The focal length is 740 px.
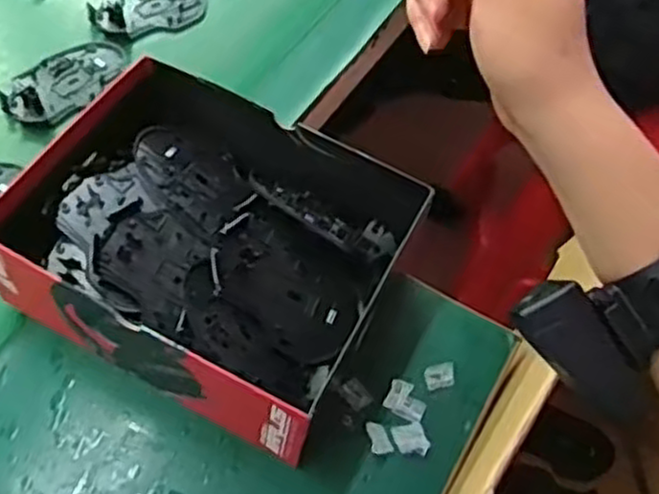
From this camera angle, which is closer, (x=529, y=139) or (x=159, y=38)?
(x=529, y=139)

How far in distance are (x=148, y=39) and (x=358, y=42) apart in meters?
0.196

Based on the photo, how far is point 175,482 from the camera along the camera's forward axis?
46.3cm

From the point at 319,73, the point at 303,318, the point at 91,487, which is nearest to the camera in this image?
the point at 91,487

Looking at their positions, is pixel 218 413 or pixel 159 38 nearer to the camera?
pixel 218 413

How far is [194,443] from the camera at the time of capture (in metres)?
0.479

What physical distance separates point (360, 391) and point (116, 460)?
0.167 metres

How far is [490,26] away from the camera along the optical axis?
328mm

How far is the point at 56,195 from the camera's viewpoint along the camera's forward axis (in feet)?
1.670

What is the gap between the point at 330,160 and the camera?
529 millimetres

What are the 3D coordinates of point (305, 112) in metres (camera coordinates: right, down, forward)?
(-0.022, -0.118, 0.650)

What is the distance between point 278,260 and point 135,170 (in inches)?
4.93

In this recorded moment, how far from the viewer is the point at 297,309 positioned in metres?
0.501

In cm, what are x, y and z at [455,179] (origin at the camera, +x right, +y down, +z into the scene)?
(24.1, -12.9, 143.0)

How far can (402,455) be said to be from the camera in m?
0.487

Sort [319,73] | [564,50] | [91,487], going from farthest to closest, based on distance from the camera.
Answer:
[319,73] > [91,487] > [564,50]

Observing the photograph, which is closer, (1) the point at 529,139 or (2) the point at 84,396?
(1) the point at 529,139

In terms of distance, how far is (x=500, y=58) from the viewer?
1.079 ft

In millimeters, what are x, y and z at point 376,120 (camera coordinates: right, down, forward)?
(76, -205, 1200)

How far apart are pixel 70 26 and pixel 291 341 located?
39.6 centimetres

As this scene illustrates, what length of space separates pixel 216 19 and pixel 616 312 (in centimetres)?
51.0

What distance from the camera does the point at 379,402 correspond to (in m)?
0.505

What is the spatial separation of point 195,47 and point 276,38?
7.7 centimetres
